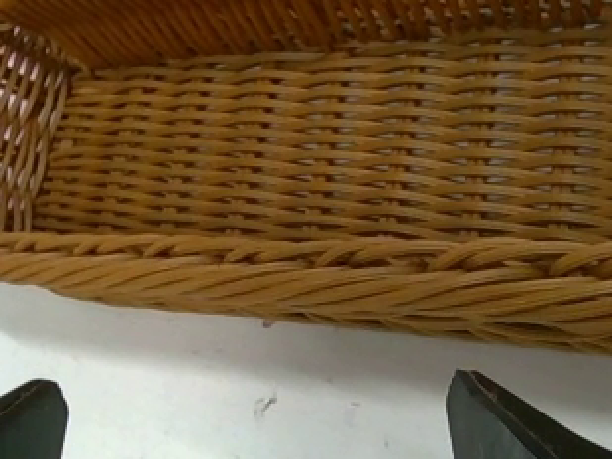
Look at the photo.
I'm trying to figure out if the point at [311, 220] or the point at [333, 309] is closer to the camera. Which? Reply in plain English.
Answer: The point at [333, 309] is closer.
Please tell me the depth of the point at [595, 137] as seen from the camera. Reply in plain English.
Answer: Roughly 22.0 centimeters.
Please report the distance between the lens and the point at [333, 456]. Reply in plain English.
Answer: That's 22.7 centimeters.
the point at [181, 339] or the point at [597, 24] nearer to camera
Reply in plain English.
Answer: The point at [597, 24] is the nearer one.
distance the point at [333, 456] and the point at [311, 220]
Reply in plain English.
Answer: roughly 7.4 centimeters
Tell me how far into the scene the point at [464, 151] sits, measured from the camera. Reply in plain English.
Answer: The camera is 23.6 centimeters from the point at [464, 151].
